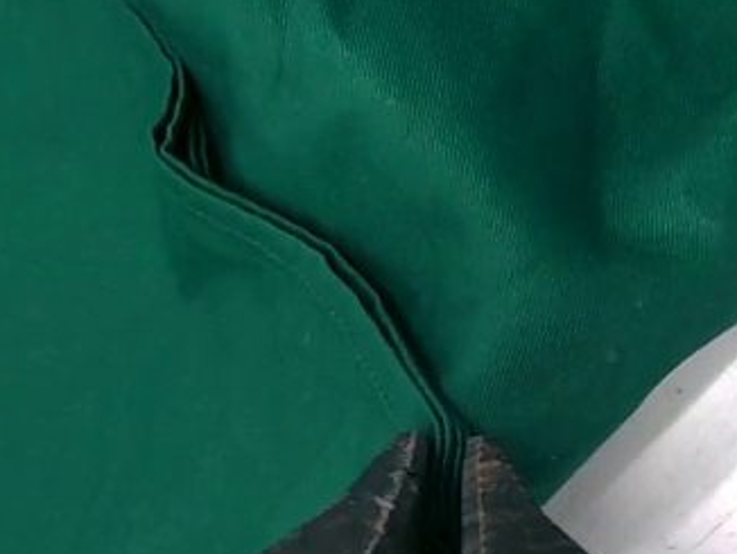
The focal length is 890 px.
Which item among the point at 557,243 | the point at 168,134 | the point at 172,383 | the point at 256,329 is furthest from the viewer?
the point at 172,383

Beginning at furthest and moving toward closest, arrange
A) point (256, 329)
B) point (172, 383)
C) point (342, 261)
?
1. point (172, 383)
2. point (256, 329)
3. point (342, 261)

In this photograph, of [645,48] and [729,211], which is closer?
[729,211]

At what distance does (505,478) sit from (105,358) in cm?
17.2

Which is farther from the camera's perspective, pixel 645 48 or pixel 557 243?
pixel 645 48

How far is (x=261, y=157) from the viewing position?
7.18 inches

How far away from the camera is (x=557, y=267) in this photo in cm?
14.5

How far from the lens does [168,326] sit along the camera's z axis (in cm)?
25.2

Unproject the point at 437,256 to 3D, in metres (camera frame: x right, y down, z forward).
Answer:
(0.012, -0.003, 0.157)

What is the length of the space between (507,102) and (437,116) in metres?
0.014

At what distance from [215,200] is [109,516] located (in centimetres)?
12.1

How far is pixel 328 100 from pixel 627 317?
65 mm

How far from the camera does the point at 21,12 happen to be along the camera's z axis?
0.268m

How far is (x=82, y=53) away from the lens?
0.851ft

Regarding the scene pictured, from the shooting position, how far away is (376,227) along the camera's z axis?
0.166 meters

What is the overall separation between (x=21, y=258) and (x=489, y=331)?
174 millimetres

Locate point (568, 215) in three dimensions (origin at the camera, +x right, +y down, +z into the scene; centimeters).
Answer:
(3.4, -1.0, 15.0)

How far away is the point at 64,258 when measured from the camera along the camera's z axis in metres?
0.267

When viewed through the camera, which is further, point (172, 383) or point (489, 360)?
point (172, 383)

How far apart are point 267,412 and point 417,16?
11.1 cm

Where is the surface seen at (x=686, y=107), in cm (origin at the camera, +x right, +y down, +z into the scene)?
(6.0, -3.2, 16.4)

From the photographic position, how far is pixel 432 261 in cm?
15.8

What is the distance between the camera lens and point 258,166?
0.183 metres
